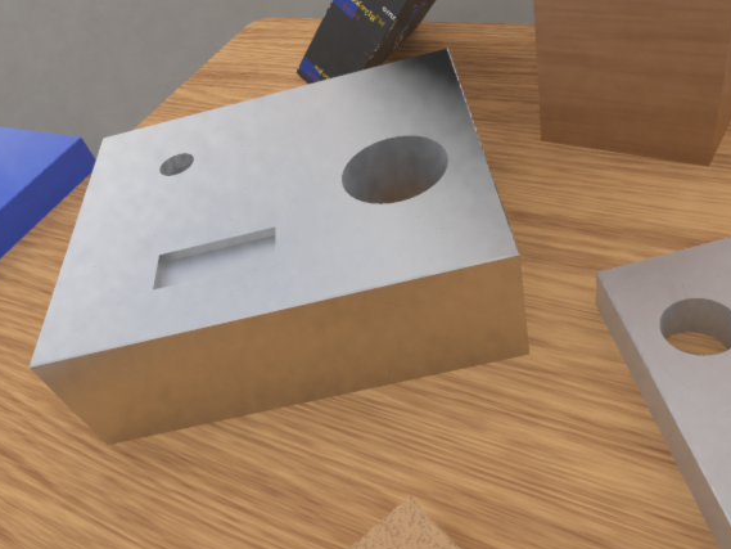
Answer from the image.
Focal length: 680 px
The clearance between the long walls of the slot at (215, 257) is 1.8 centimeters.
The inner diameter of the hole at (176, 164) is 1.5 centimeters.
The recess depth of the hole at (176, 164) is 0.6 centimeters.
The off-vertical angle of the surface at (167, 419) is 0°.
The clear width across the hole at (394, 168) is 3.9 centimeters.
